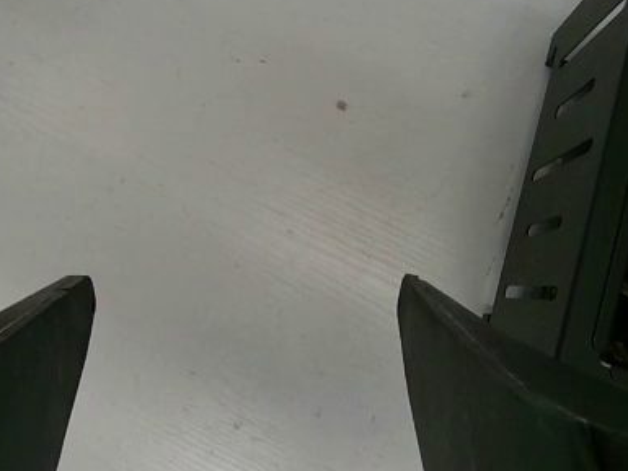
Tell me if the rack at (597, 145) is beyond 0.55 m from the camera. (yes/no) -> No
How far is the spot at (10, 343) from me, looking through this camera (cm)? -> 10.1 cm from the camera.
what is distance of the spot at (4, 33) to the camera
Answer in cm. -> Close to 39.6 cm.
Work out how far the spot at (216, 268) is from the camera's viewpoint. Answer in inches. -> About 14.9 in from the camera.
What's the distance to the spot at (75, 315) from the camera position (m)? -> Maybe 0.136 m.
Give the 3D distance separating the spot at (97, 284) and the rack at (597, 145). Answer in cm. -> I get 27.9 cm.
